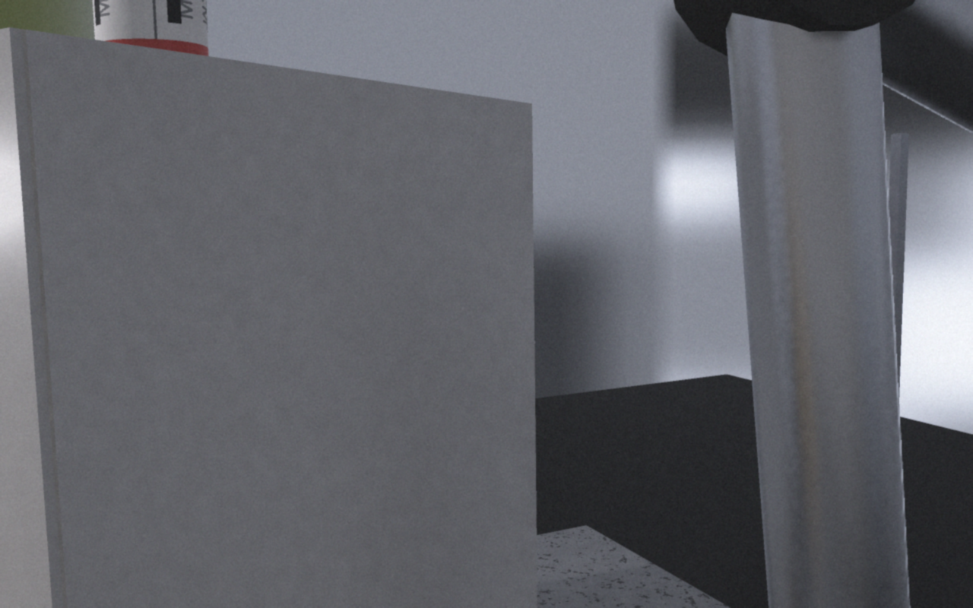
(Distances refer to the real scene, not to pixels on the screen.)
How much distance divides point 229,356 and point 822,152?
1.184 ft

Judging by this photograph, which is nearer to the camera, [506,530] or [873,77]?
[873,77]

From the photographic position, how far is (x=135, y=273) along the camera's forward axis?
0.516m

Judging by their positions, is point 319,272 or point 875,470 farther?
point 319,272

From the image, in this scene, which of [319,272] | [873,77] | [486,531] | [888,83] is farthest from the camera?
[486,531]

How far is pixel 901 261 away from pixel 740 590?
121.6 centimetres

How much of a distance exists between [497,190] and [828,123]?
0.404m

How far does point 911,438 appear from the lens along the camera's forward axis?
4975 millimetres

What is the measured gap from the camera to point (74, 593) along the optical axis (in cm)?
49.4

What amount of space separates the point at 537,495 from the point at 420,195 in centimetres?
353.7

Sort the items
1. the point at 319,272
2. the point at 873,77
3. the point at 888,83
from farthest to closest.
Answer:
the point at 319,272, the point at 888,83, the point at 873,77

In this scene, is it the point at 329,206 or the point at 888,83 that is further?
the point at 329,206

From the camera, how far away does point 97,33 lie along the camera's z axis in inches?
23.08

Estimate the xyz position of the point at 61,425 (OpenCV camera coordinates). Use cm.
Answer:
(-22.0, 6.3, 48.3)

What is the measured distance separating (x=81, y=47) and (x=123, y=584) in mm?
291

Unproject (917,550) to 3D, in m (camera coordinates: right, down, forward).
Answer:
(1.586, 0.907, 3.435)

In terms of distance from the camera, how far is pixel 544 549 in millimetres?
1176

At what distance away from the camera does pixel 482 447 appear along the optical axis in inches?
32.72

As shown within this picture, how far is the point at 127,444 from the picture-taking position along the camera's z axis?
20.37 inches

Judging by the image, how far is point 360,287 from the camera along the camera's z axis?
679 millimetres

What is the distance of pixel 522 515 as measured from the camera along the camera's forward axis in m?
0.899

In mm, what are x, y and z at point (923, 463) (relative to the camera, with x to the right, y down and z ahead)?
(2113, 770, 4520)

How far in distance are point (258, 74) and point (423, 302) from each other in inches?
9.21
